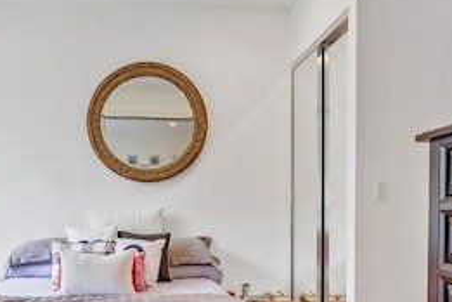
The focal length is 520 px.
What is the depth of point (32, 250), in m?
3.629
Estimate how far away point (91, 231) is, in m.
3.627
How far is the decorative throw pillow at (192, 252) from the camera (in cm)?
365.0
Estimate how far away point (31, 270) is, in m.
3.604
